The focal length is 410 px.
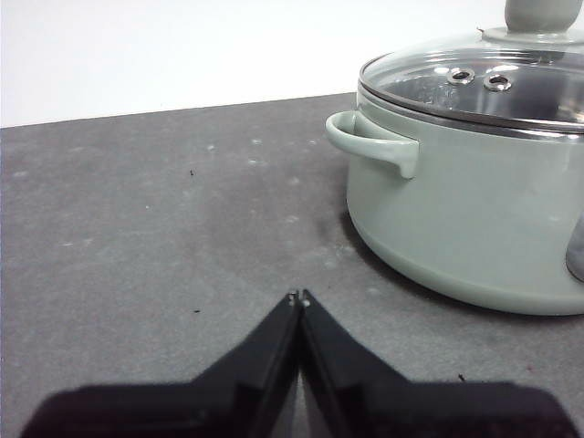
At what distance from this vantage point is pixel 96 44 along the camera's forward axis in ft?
2.195

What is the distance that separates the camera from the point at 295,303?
11.9 cm

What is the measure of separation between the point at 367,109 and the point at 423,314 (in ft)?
0.484

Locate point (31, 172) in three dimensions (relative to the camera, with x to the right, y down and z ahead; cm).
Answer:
(-33.3, -6.0, 51.9)

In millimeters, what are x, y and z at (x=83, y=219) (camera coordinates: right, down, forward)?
(-214, 0, 414)

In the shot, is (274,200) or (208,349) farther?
(274,200)

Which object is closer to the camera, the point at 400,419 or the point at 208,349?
the point at 400,419

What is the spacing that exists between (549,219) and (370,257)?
0.479ft

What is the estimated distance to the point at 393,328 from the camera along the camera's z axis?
0.279 metres

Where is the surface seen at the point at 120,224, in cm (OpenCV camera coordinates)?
(-17.2, 0.5, 40.3)

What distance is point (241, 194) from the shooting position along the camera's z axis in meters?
0.450

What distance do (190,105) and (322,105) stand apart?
9.48 inches

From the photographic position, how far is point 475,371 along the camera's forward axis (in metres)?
0.248

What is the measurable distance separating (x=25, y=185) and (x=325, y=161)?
35.5 cm

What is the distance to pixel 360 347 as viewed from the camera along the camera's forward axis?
9.3 cm

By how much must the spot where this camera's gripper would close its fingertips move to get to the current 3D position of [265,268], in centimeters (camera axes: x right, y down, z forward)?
(-2.7, 1.3, 20.5)

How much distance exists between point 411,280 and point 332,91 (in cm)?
57.0

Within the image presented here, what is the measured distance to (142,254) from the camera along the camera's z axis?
359mm

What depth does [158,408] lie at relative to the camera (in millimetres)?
53

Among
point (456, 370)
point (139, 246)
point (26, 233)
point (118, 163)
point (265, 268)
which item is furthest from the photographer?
point (118, 163)

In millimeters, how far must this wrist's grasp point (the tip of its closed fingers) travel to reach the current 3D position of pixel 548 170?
160

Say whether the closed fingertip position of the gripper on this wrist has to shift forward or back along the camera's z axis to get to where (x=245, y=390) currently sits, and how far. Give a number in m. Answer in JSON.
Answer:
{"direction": "back", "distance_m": 0.070}

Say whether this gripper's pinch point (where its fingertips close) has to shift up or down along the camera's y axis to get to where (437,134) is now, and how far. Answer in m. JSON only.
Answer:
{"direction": "up", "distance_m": 0.075}

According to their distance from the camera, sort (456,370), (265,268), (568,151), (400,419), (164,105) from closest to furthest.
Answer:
(400,419), (568,151), (456,370), (265,268), (164,105)

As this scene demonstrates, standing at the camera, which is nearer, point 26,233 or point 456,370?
point 456,370

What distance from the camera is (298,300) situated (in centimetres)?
12.1

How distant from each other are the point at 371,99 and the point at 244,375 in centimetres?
23.3
